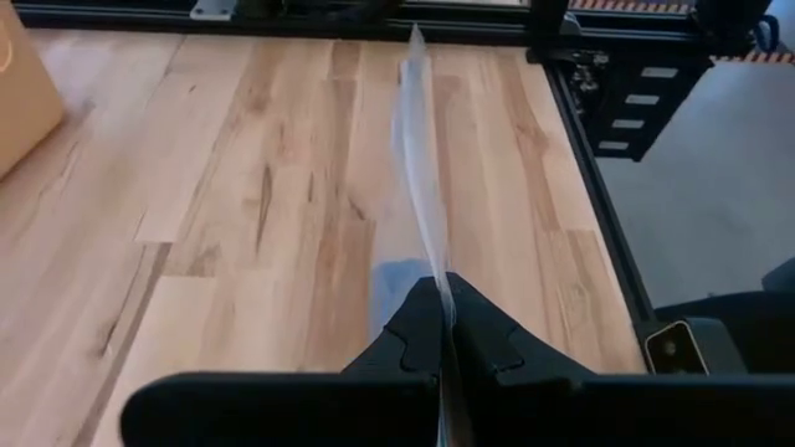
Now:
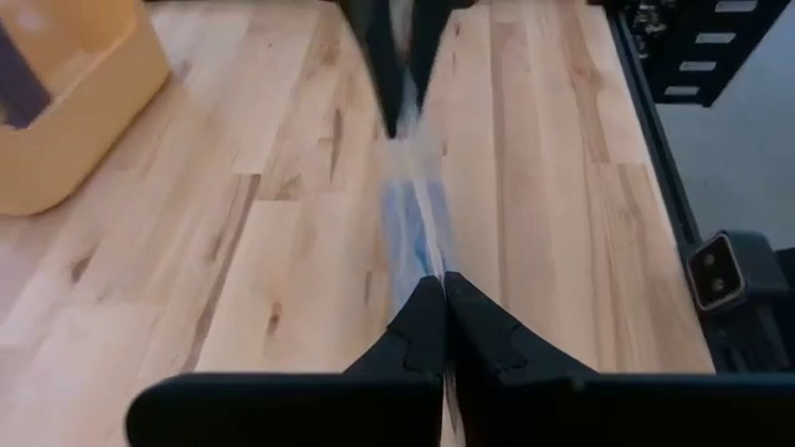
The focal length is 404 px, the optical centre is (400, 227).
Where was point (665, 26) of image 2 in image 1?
[597, 85]
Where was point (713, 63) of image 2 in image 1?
[641, 122]
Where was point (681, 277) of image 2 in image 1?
[639, 360]
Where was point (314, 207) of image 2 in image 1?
[235, 284]
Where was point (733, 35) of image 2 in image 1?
[657, 98]
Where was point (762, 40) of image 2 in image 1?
[680, 104]
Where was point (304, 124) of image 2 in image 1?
[228, 182]
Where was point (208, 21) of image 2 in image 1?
[119, 57]
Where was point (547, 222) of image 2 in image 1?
[499, 299]
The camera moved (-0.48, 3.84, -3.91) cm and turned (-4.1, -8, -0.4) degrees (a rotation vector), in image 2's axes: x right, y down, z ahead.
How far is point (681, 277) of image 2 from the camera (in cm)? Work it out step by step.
Match in image 1: (639, 360)
Lens distortion: small
Without the rotation = (639, 360) rotated by (4.1, 8, 0.4) degrees = (715, 342)
Shift in y = 342 - 277 = 65 px
Pixels from centre = 342 - 227 = 115 px
Depth = (focal length * move down - pixels from centre * move ahead) / shift = (404 * 3.84 - 115 * (-3.91)) / 65 = (1551.36 - (-449.65)) / 65 = 2001.01 / 65 = 30.8 cm
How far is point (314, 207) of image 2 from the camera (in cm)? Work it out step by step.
Match in image 1: (235, 284)
Lens distortion: small
Without the rotation = (235, 284) rotated by (4.1, 8, 0.4) degrees = (298, 252)
Shift in y = 252 - 207 = 45 px
Pixels from centre = 252 - 227 = 25 px
Depth = (focal length * move down - pixels from centre * move ahead) / shift = (404 * 3.84 - 25 * (-3.91)) / 45 = (1551.36 - (-97.75)) / 45 = 1649.11 / 45 = 36.6 cm
